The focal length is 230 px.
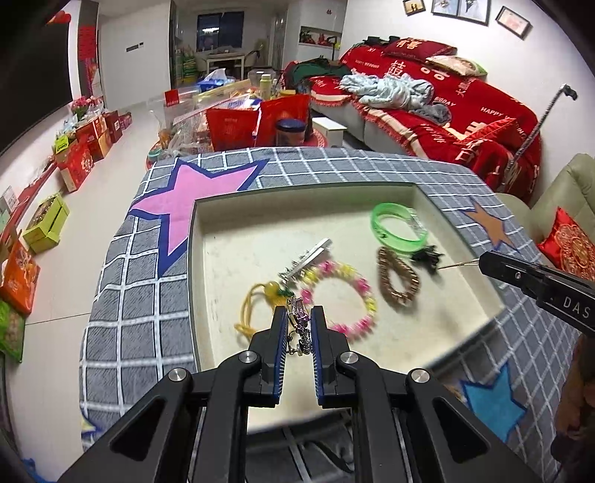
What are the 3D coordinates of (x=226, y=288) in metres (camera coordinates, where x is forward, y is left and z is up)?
(0.193, 0.065, -0.030)

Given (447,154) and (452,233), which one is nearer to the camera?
(452,233)

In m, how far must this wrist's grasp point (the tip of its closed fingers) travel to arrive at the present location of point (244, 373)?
0.065

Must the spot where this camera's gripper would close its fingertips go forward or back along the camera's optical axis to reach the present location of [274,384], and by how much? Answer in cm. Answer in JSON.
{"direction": "back", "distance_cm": 6.4}

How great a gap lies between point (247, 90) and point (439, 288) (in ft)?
3.245

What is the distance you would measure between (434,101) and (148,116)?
11.075ft

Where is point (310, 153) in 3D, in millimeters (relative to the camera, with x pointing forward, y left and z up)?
(374, -18, 177)

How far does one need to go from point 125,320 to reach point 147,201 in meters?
0.172

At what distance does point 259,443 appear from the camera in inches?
4.52

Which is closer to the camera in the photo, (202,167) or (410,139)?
(202,167)

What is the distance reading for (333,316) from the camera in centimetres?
18.4

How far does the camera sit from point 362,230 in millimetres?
255

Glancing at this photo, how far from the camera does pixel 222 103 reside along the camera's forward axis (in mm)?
553

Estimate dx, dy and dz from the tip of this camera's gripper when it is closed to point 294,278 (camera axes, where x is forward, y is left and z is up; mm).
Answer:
(67, 4, 14)

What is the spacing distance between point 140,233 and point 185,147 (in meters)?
0.542

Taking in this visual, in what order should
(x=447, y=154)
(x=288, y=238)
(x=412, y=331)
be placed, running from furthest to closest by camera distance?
(x=447, y=154)
(x=288, y=238)
(x=412, y=331)

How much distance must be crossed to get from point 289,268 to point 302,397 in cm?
11.4

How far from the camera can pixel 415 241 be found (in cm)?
23.0

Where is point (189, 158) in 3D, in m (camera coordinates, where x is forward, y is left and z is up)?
(0.337, 0.190, 0.164)

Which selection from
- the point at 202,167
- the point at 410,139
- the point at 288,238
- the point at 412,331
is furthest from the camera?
the point at 410,139

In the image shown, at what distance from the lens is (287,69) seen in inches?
82.58

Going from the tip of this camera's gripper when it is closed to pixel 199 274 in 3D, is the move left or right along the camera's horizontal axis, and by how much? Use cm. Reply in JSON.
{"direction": "left", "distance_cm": 8.8}

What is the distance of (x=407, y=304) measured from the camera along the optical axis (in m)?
0.197

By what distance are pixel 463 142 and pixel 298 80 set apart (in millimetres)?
1952

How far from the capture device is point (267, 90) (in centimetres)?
84.7

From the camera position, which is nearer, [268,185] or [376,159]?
[268,185]

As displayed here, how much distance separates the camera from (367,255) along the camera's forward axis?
0.231 metres
